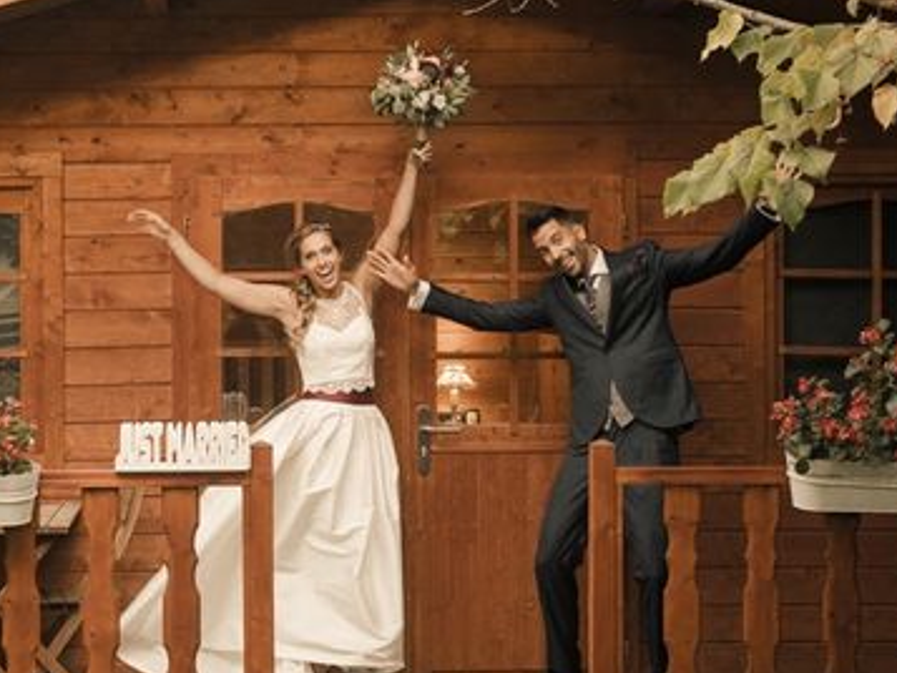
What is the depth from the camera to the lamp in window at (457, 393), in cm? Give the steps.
Opposite edges: (458, 362), (451, 421)
Physical size across the line of sight ≈ 26.4 cm
Apparent size = √((458 − 451)² + (421 − 362)²) = 59 px
Focal length ≈ 1660 px
Distance = focal length × physical size ÷ apparent size = 1660 × 26.4 ÷ 59 = 742.8 cm
